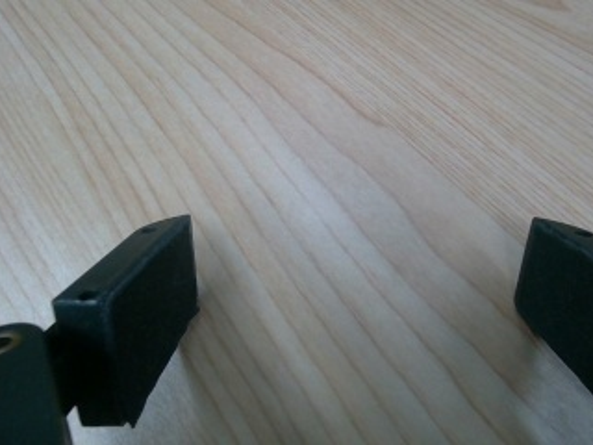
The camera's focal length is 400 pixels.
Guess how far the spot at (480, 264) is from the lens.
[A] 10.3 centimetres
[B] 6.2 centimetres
[A]
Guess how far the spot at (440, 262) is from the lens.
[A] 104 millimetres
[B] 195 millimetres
[A]
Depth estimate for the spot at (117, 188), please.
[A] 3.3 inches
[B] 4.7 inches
[B]
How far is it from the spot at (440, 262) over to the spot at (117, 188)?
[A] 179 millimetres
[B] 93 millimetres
[B]
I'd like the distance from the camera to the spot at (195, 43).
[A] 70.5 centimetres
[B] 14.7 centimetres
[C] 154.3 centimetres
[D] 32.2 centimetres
[B]
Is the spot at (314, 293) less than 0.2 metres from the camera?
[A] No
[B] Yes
[B]
